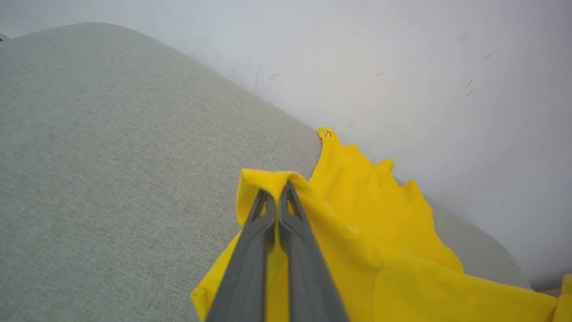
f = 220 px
Tell me if the point at [413, 231] is nearer to the camera than 23 centimeters. Write 1 for yes and 0 for no. -> 0
So which is further, the point at [84, 253] or the point at [86, 188]? -> the point at [86, 188]
From the camera, how far is the point at [81, 172]? -> 18.6 centimeters
What's the distance to the point at [338, 171] from the camera position? -> 34.0 centimeters
Of the point at [124, 211] and the point at [389, 230], which sits deeper in the scene? -> the point at [389, 230]
